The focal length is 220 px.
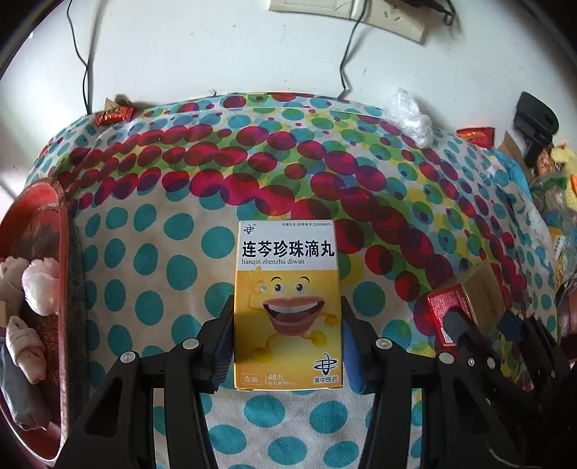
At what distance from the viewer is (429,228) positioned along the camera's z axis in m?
0.17

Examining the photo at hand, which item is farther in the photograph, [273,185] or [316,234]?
[273,185]

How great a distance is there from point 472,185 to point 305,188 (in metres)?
0.22

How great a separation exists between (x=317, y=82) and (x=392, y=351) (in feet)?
0.92

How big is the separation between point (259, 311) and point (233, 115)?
0.683ft

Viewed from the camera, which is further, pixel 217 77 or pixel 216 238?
pixel 217 77

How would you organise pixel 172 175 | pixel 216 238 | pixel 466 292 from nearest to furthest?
pixel 466 292
pixel 216 238
pixel 172 175

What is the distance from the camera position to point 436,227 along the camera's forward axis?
0.17 meters

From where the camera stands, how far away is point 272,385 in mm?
86

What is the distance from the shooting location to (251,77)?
0.688 feet

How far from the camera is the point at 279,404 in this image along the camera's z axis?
0.11 m

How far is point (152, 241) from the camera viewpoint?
0.14 m

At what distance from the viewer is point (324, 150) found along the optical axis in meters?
0.19

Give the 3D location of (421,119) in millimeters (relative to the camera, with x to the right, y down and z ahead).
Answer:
(148, -140, 185)

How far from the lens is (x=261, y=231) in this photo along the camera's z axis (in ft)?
0.37

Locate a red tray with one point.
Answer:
(50,202)

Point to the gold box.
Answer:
[483, 292]

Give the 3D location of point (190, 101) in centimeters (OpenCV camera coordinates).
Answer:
(-12.2, -18.1, 21.9)

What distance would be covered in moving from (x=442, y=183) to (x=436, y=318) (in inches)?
5.86

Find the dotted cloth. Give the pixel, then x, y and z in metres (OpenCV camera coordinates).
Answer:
(154, 274), at (-0.093, 0.021, 0.135)
